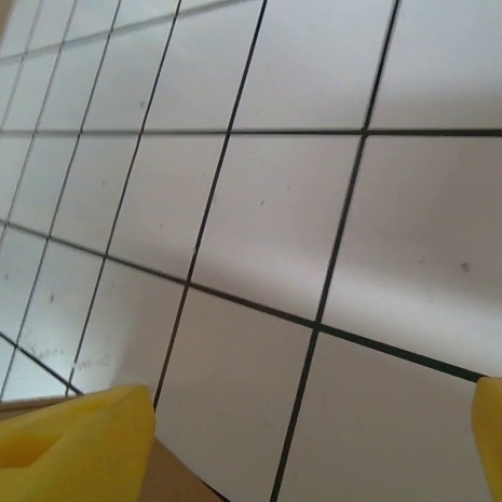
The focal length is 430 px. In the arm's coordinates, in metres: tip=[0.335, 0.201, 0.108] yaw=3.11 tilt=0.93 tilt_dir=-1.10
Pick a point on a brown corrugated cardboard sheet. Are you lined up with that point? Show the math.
Brown corrugated cardboard sheet: at (170, 480)
Going straight down, the gripper lands at: (442, 395)
Gap right in the picture ≈ -0.149 m
Gap up in the picture ≈ -0.044 m
Picture right, in the arm's axes = (cos(yaw), sin(yaw)) = (cos(3.11), sin(3.11)) = (-1.000, 0.032)
Picture up, in the arm's axes = (-sin(yaw), cos(yaw)) = (-0.032, -1.000)
Move = gap right * picture right + gap up * picture up = -0.149 * (-1.000, 0.032) + (-0.044) * (-0.032, -1.000) = (0.150, 0.039) m
Target = tip + move = (0.335, 0.201) + (0.150, 0.039) = (0.485, 0.240) m
Distance to move = sqrt(0.150^2 + 0.039^2) = 0.155 m
Lined up (within 0.02 m)? 0.155 >= 0.02, so no
